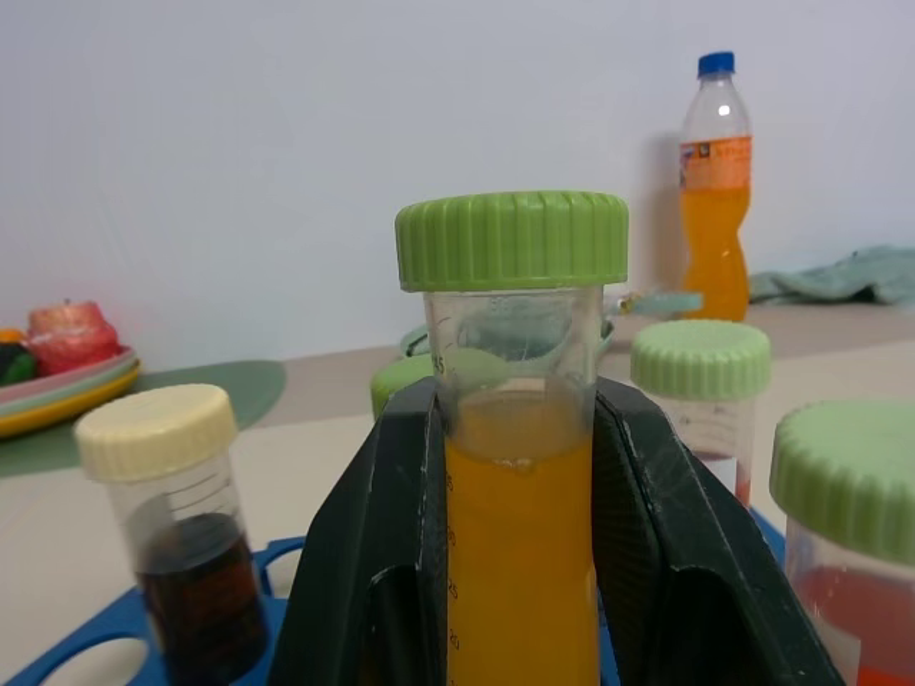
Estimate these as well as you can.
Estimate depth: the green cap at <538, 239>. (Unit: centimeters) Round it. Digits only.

7

